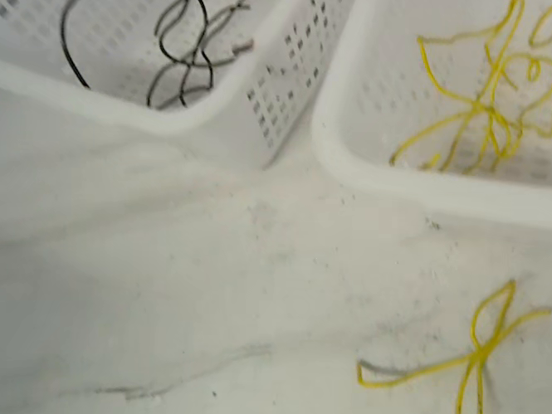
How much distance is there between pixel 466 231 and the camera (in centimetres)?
32.3

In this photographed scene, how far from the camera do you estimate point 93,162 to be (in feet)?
1.595

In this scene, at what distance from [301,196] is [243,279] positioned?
0.064 metres

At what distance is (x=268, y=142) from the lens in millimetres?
382

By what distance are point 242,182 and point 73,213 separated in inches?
5.42

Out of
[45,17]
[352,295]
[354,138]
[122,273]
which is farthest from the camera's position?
[45,17]

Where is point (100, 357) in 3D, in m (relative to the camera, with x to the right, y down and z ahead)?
(-0.105, 0.089, 0.389)

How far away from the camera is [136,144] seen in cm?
47.7

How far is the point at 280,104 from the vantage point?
37.0 centimetres

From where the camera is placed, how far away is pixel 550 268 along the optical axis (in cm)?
29.1

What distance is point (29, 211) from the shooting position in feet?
1.596

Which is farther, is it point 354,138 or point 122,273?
point 122,273

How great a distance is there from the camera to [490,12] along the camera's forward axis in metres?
0.386

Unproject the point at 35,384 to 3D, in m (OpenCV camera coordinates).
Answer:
(-0.146, 0.106, 0.400)

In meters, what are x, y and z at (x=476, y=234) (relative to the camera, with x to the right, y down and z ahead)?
(0.121, 0.015, 0.319)

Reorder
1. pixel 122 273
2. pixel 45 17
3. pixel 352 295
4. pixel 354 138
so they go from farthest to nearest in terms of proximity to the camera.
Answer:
pixel 45 17 → pixel 122 273 → pixel 352 295 → pixel 354 138

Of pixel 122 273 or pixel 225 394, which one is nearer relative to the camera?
pixel 225 394

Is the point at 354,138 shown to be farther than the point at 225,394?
No

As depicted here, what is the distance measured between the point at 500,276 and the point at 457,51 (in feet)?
0.508

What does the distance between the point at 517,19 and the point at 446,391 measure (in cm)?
24.9

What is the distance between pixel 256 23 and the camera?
48.3 centimetres

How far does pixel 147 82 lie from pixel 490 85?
289 millimetres

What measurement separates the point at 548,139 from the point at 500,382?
14.3 centimetres
